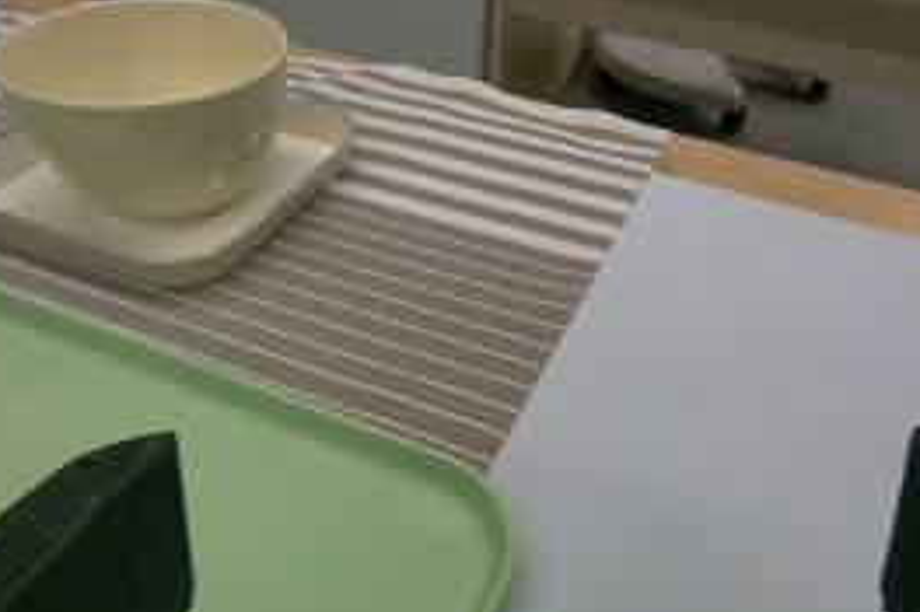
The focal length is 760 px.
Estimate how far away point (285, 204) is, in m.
0.339
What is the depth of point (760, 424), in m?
0.274
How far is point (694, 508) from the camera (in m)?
0.247
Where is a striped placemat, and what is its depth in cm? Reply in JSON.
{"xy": [393, 312], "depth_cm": 30.8}
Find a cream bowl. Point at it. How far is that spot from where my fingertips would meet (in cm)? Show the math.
Where the fingertips would meet: at (527, 456), depth ≈ 11.2 cm
Cream bowl: at (166, 124), depth ≈ 28.7 cm
Forward = object depth - fingertip depth = 28.7 - 11.2 = 17.5 cm
Right of the fingertips ≈ -12.3 cm
Down from the fingertips ≈ -11.6 cm
Total distance = √(forward² + right² + down²) = √(17.5² + (-12.3)² + (-11.6)²) = 24.3 cm
